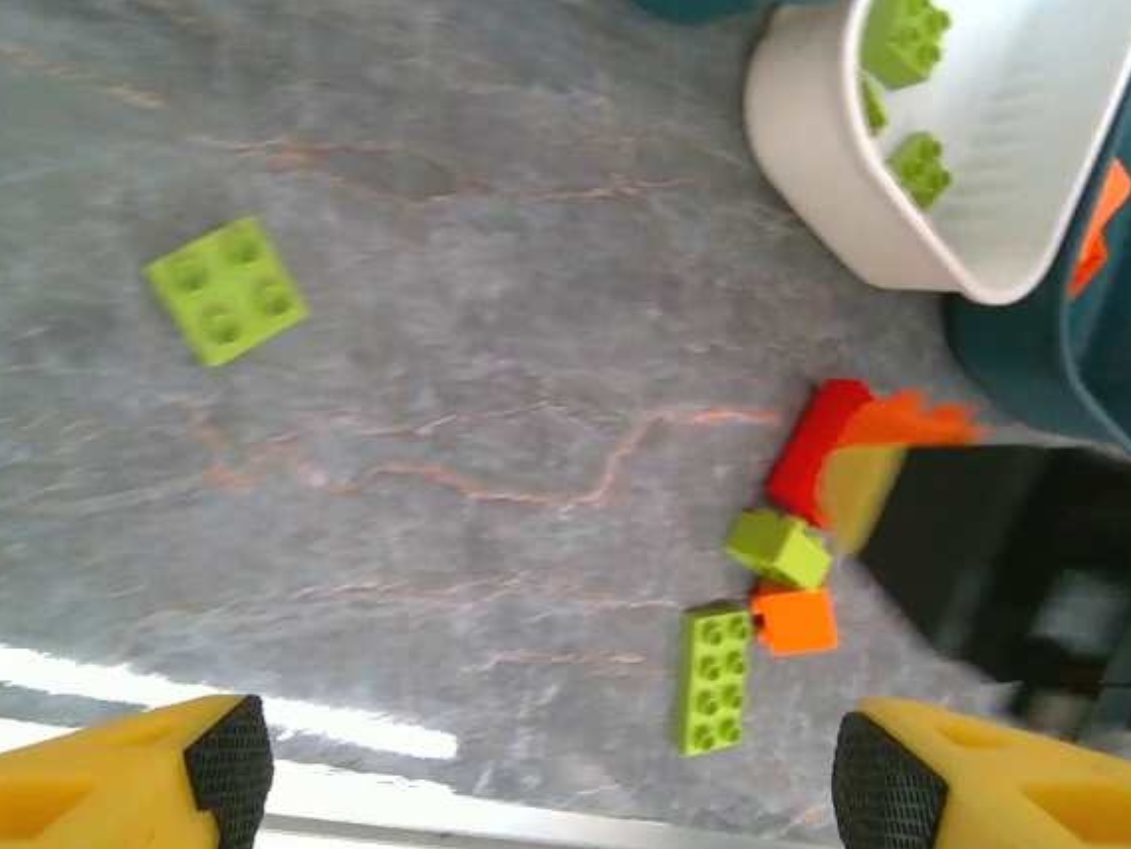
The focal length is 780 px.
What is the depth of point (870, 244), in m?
0.33
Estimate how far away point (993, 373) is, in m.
0.41
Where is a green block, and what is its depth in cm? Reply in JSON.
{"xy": [227, 288], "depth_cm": 21.4}
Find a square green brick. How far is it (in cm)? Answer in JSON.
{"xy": [774, 546], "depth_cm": 33.1}
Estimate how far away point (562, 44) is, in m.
0.28
